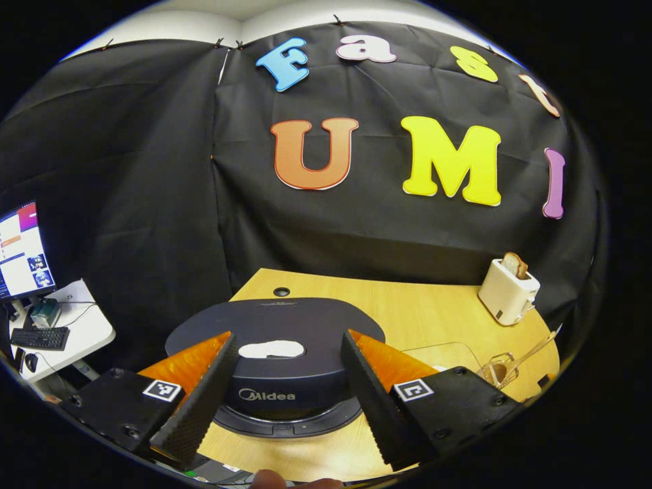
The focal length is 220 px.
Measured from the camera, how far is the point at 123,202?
0.481 m

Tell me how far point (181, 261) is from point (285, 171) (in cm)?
58.5

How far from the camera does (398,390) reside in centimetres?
6.7

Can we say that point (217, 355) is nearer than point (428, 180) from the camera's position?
Yes

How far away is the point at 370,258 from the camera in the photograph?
736mm

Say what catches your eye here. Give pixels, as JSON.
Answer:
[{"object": "toaster", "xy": [507, 292]}, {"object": "monitor", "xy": [12, 252]}, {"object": "dark rice cooker lid", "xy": [276, 333]}]

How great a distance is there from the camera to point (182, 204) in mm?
691

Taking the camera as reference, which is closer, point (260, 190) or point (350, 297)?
point (350, 297)

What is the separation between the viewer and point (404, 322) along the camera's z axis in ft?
1.707

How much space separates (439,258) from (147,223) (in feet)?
3.413

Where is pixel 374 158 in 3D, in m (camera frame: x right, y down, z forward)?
(0.162, -0.307, 0.628)

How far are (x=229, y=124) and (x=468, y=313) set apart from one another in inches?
45.22

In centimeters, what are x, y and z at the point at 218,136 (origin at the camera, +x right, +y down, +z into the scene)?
(-42.8, -51.5, 71.1)

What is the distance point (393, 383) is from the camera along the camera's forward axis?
0.263 feet

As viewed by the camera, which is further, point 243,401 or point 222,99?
point 222,99

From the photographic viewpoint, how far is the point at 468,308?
54.8 centimetres

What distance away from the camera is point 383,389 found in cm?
7.5

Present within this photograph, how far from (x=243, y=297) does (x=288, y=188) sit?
0.452 meters
